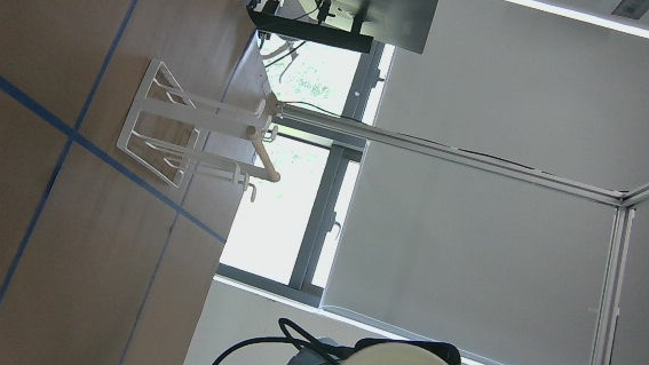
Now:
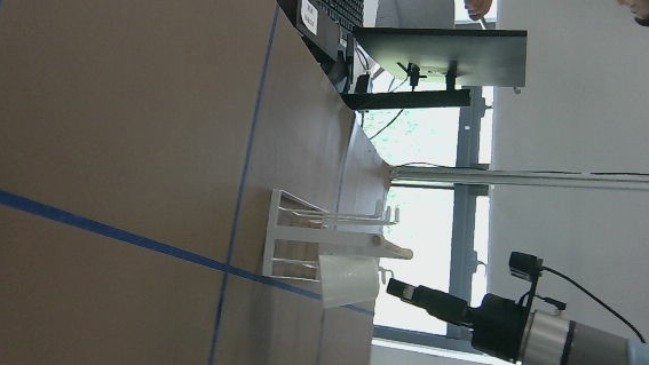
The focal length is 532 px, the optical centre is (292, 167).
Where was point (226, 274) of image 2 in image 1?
[70, 140]
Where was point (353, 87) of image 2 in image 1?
[260, 7]
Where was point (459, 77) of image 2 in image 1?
[366, 22]
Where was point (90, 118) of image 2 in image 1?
out of view
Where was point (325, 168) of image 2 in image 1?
[211, 72]
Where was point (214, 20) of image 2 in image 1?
out of view
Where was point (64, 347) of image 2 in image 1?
out of view
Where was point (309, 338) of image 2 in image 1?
[153, 243]
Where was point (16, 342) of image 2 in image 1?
out of view
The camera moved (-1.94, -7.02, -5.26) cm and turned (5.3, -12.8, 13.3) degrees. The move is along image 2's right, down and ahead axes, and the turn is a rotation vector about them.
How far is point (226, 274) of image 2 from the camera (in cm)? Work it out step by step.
Match in image 1: (70, 140)
Lens distortion: small
With the camera's turn undone = (70, 140) rotated by (-5.3, 12.8, -13.3) degrees = (203, 225)
Shift in y = 225 - 274 = -49 px
Pixels from centre = 225 - 167 = 58 px
Depth = (focal length · move down - pixels from centre · move ahead) / shift = (532 · (-7.02) - 58 · (-5.26)) / (-49) = (-3734.64 - (-305.08)) / (-49) = -3429.56 / (-49) = 70.0 cm
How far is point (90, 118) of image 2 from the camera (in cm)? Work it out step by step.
Match in image 1: out of view, so can't triangulate
Depth by eye ≈ 47.1 cm
